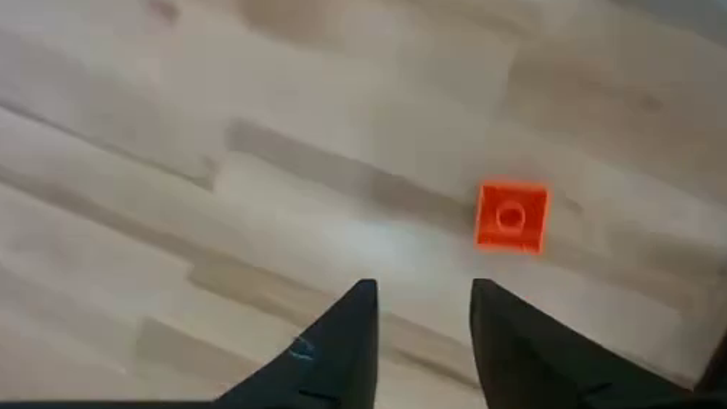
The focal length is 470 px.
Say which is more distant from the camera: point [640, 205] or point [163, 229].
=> Point [163, 229].
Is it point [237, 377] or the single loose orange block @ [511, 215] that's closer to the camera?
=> The single loose orange block @ [511, 215].
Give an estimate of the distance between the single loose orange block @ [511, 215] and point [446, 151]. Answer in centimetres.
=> 4.7 centimeters.
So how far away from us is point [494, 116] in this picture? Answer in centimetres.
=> 23.3 centimeters.
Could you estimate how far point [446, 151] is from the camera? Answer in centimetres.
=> 23.9 centimeters.
